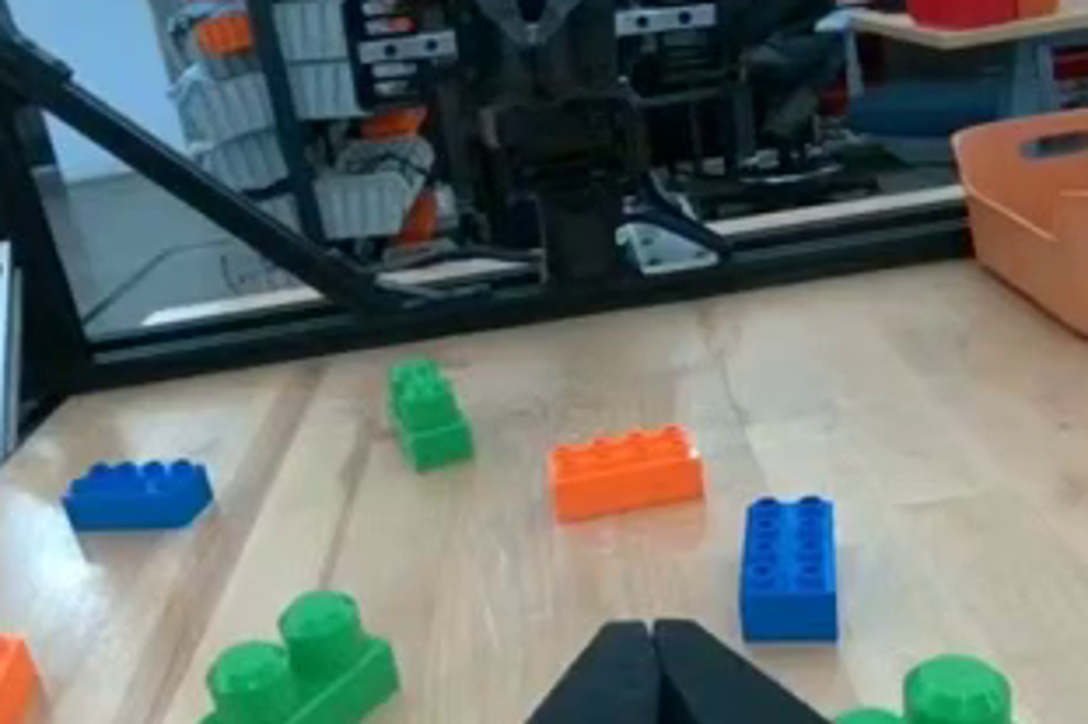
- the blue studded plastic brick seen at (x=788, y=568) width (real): 3.0 centimeters
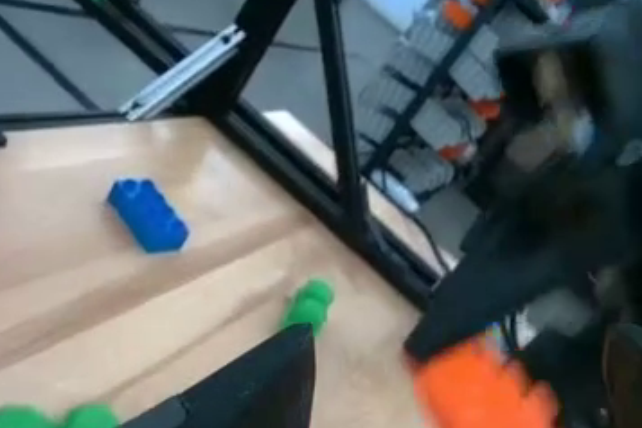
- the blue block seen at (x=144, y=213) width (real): 3.4 centimeters
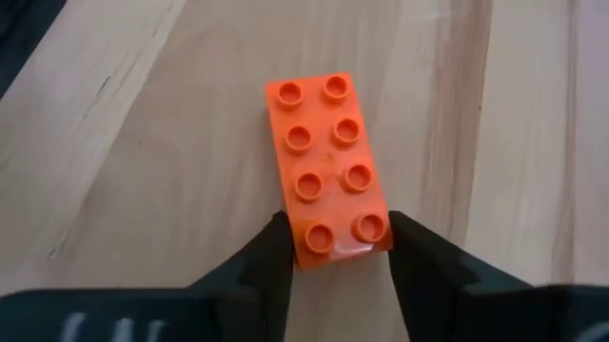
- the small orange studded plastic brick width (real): 3.1 centimeters
